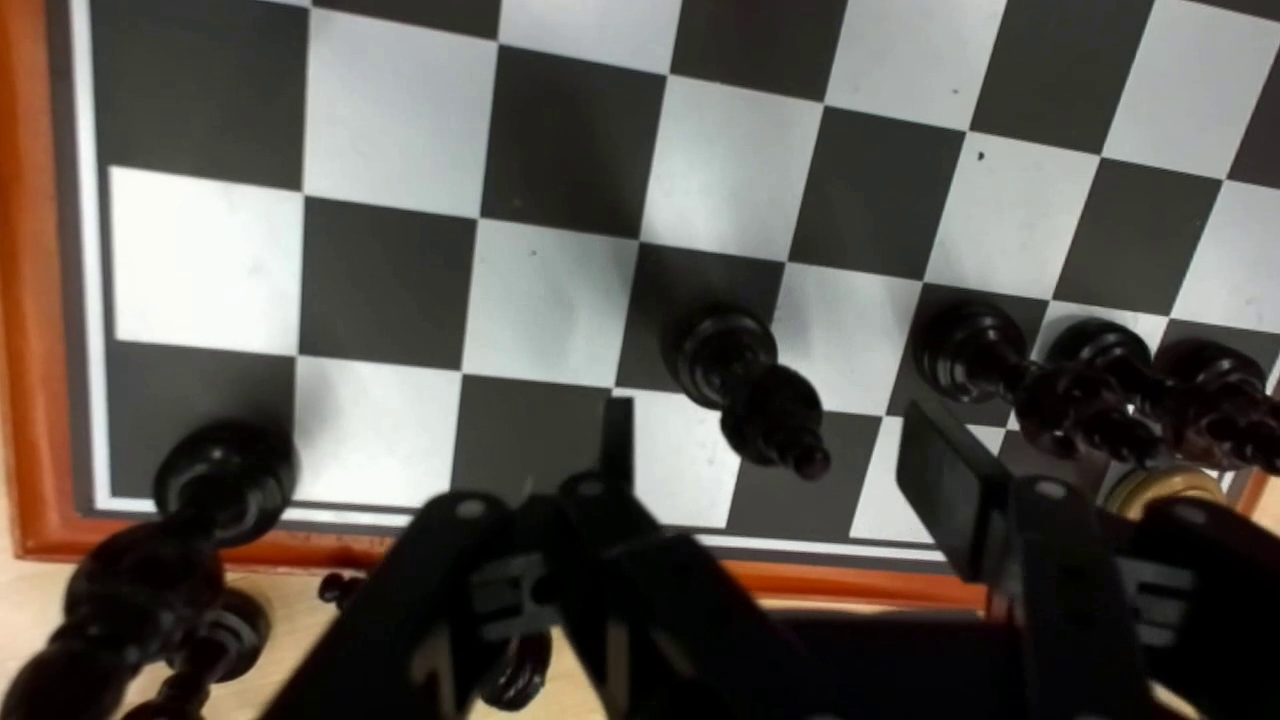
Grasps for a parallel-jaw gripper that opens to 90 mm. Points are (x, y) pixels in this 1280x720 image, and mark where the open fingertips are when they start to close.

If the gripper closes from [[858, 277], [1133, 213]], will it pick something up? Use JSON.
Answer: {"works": false, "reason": "misses"}

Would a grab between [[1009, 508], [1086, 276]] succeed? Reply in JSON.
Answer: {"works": true}

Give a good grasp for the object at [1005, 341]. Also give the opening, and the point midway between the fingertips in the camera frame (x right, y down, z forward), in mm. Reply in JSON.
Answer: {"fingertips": [[991, 473], [1102, 317]], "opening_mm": 43, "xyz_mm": [95, 9, 172]}

